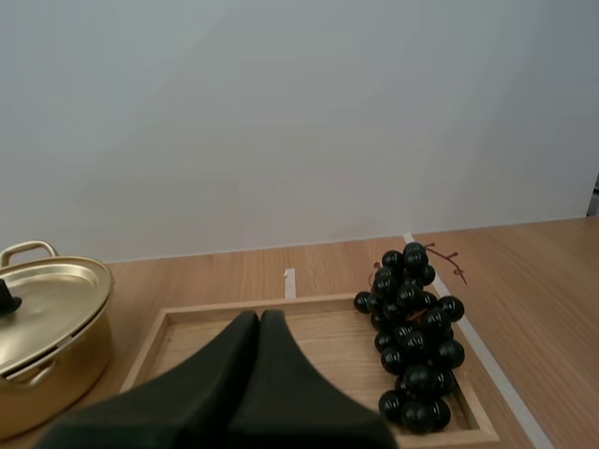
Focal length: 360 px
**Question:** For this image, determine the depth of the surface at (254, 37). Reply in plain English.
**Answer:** The surface at (254, 37) lies at roughly 15.3 inches from the camera.

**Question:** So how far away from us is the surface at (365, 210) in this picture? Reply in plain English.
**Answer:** The depth at the surface at (365, 210) is 19.2 inches.

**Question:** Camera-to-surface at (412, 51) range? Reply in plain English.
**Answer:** The surface at (412, 51) is at a depth of 15.7 inches.

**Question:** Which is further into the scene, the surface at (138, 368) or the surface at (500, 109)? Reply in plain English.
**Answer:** When the surface at (138, 368) and the surface at (500, 109) are compared by camera distance, the farther is the surface at (500, 109).

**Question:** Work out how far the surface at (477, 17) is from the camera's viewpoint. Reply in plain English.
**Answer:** The camera is separated from the surface at (477, 17) by 15.2 inches.

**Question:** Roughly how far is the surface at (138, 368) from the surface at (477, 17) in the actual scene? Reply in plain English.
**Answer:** The surface at (138, 368) and the surface at (477, 17) sit about 18.9 inches from each other.

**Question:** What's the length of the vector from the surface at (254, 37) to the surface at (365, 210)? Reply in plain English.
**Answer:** From the surface at (254, 37) to the surface at (365, 210) it is 9.8 inches.

